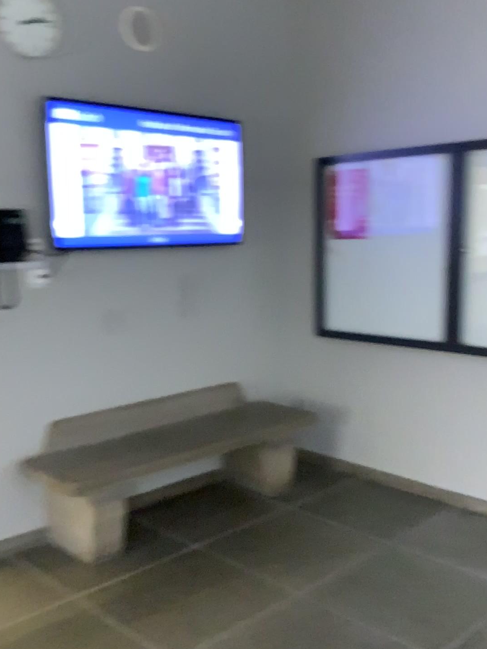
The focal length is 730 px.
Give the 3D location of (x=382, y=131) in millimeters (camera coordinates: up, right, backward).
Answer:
(1125, 811, -4249)

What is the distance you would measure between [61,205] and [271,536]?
1.96 m

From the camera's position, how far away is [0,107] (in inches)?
133

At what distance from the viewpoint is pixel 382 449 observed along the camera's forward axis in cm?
449

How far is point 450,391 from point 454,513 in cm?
67

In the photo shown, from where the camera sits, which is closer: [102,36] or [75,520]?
[75,520]

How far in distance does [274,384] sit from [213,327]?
701 mm

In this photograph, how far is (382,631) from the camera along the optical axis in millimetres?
2806

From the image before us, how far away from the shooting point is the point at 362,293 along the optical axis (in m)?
4.49

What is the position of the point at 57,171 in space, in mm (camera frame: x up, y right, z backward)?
(747, -906, -3575)

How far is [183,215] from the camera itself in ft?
13.5

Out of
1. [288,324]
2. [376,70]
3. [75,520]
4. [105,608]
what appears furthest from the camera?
[288,324]

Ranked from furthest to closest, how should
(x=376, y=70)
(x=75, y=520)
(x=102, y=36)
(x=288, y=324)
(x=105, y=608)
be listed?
(x=288, y=324), (x=376, y=70), (x=102, y=36), (x=75, y=520), (x=105, y=608)

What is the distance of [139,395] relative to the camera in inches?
162

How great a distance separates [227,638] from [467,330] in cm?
211

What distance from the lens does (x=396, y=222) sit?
4.25 meters

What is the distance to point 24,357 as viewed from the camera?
3.59 metres

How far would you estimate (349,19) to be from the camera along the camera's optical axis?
4.35 meters

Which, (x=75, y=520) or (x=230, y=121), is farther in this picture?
(x=230, y=121)

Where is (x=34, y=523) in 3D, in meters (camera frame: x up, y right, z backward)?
(-1.02, -1.07, -3.72)

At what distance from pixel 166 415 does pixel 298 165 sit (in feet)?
6.15

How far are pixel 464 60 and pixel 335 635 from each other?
9.49 feet
